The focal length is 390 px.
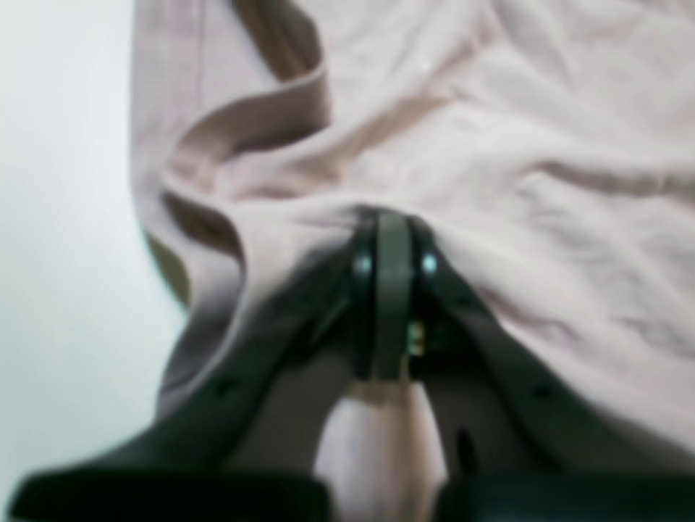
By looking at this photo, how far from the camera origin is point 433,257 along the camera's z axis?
98mm

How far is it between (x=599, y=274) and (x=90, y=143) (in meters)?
0.186

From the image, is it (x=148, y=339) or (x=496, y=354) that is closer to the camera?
(x=496, y=354)

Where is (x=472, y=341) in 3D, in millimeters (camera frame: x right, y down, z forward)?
(24, 15, 73)

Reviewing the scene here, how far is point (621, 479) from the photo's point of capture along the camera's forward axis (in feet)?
0.130

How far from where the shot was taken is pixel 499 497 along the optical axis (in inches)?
1.54

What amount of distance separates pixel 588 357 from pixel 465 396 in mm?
92

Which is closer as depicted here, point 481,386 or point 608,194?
point 481,386

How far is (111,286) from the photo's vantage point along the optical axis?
12.9 centimetres

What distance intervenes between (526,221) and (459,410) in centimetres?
9.6

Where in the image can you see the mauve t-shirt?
(564, 145)

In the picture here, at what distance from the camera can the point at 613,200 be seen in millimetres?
154

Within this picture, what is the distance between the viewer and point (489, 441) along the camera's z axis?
0.217 feet

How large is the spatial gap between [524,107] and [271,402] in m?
0.152

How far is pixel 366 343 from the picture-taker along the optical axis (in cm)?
10.3

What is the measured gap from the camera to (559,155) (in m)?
0.149

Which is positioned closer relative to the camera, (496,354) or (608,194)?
(496,354)

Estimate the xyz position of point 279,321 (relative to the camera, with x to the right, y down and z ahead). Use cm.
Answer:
(-1.4, 1.3, 8.3)
